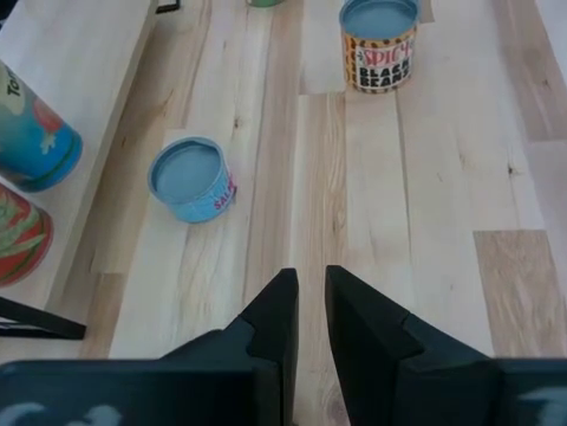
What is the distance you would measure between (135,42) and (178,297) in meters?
0.265

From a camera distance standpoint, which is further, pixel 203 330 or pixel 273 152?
pixel 273 152

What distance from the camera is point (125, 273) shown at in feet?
1.020

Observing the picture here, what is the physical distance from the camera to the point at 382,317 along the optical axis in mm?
73

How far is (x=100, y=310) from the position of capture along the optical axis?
0.299m

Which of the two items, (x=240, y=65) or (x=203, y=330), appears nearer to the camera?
(x=203, y=330)

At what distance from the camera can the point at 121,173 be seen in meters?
0.364

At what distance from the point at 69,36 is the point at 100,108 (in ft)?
0.445

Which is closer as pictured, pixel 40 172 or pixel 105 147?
pixel 40 172

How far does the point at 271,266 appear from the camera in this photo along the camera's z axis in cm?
29.2

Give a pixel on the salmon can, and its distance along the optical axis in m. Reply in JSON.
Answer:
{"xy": [191, 179], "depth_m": 0.313}

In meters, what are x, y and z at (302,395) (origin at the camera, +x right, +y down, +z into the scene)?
(0.013, 0.118, 0.246)

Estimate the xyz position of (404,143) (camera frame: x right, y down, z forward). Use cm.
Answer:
(10.1, -5.8, 32.3)

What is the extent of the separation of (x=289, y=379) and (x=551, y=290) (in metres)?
0.249

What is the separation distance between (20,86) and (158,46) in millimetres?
215

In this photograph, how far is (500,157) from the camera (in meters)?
0.301

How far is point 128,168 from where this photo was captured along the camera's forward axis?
0.366 meters

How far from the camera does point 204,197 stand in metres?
0.298
